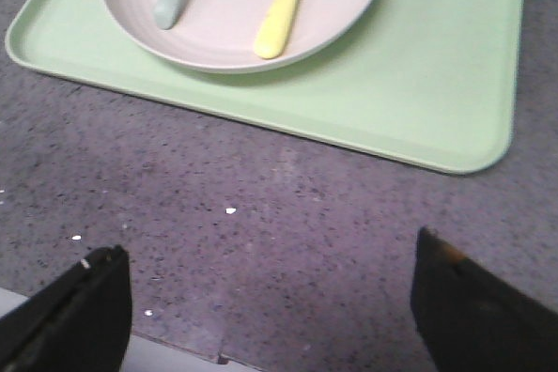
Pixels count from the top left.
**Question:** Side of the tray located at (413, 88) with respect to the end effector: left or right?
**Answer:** Confirmed: right.

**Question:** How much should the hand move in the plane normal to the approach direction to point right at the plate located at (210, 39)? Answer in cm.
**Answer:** Move 4.3 cm to the left and 2.5 cm up.

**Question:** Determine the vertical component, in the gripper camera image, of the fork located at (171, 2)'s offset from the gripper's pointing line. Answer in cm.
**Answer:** Nudge it 5.1 cm up.

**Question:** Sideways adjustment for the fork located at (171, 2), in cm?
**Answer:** Estimate: 7.6 cm to the left.

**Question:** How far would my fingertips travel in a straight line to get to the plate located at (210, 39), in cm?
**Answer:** Around 27.4 cm to the plate.

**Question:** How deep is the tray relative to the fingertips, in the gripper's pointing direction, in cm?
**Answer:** 22.0 cm forward.

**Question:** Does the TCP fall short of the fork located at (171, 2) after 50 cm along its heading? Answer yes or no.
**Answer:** No.

